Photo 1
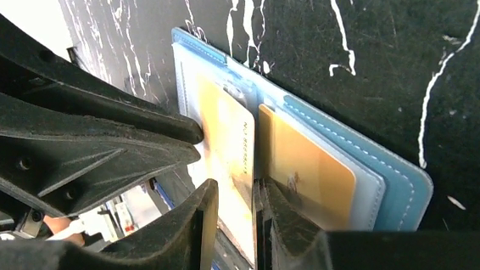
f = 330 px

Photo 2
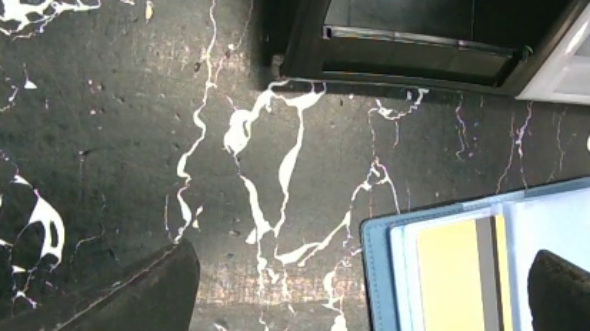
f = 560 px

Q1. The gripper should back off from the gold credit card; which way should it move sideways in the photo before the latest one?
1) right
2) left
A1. 2

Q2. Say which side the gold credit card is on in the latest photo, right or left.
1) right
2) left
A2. 1

